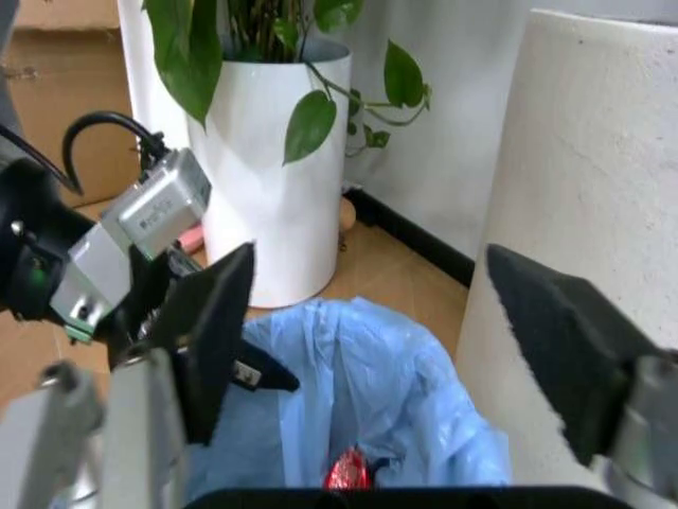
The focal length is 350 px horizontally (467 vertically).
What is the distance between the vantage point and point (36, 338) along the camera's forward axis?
0.70 metres

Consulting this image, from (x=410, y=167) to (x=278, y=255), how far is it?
43.0 centimetres

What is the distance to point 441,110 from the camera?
0.84 m

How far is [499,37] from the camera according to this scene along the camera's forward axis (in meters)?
0.70

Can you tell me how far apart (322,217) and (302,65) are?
0.809 ft

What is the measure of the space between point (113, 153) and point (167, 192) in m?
1.05

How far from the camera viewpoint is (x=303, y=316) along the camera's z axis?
0.25 meters

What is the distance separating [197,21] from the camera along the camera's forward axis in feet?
1.46

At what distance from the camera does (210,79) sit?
0.50m

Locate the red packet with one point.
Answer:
(346, 469)

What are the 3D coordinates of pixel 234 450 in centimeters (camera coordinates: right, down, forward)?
(-7.5, 10.7, 25.2)

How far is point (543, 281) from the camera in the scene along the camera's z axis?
0.09 metres

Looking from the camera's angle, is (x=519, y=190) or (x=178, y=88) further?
(x=178, y=88)

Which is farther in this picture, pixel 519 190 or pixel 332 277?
pixel 332 277

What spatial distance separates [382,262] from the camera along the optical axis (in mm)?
948

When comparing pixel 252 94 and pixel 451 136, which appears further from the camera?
pixel 451 136

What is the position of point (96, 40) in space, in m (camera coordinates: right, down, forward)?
(-0.684, -0.460, 0.966)

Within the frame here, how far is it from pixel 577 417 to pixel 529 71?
270mm
